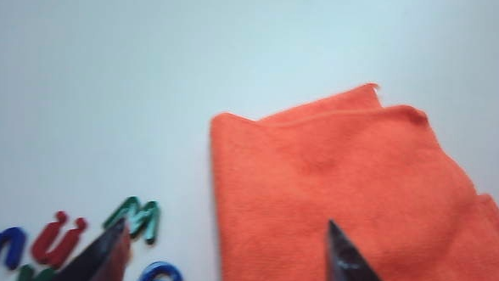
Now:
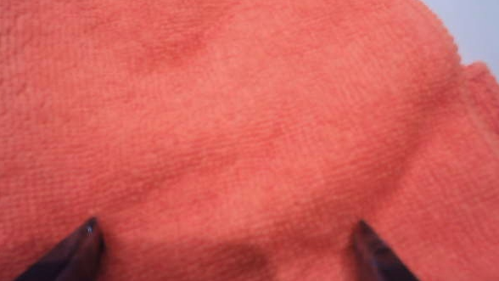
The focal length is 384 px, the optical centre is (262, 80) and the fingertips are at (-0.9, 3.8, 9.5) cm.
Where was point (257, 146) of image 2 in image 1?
[368, 222]
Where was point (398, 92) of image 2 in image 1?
[442, 203]
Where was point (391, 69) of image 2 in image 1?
[438, 191]
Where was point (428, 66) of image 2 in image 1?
[458, 192]
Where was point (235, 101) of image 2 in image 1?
[355, 197]
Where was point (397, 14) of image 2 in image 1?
[441, 164]
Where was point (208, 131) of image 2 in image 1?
[343, 210]
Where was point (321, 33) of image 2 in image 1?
[399, 168]
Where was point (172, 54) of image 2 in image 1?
[320, 168]
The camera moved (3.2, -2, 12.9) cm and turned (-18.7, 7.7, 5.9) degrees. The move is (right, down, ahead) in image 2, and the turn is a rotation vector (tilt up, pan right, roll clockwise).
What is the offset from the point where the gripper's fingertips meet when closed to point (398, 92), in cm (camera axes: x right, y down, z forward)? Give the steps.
Same point in image 1: (442, 203)
Lens distortion: small, but the parallax is too slight for a reliable depth
Depth by eye ≈ 11.5 cm
Right of the camera = (x − centre x) × depth / focal length = (398 − 262) × 11.5 / 384 = 4.1 cm
Down from the camera = (y − centre y) × depth / focal length = (92 − 80) × 11.5 / 384 = 0.4 cm
From the fingertips = (right, down, depth) − fingertips = (4.1, 0.4, 11.5) − (-0.9, 3.8, 9.5) = (5.0, -3.4, 2.0) cm
Between the fingers? no
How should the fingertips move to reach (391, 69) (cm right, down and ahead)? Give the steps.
Same point in image 1: (438, 191)
Lens distortion: small, but the parallax is too slight for a reliable depth
Depth by eye ≈ 11.9 cm
Right of the camera = (x − centre x) × depth / focal length = (391 − 262) × 11.9 / 384 = 4.0 cm
Down from the camera = (y − centre y) × depth / focal length = (69 − 80) × 11.9 / 384 = -0.3 cm
From the fingertips = (right, down, depth) − fingertips = (4.0, -0.3, 11.9) − (-0.9, 3.8, 9.5) = (4.9, -4.1, 2.4) cm
Between the fingers? no
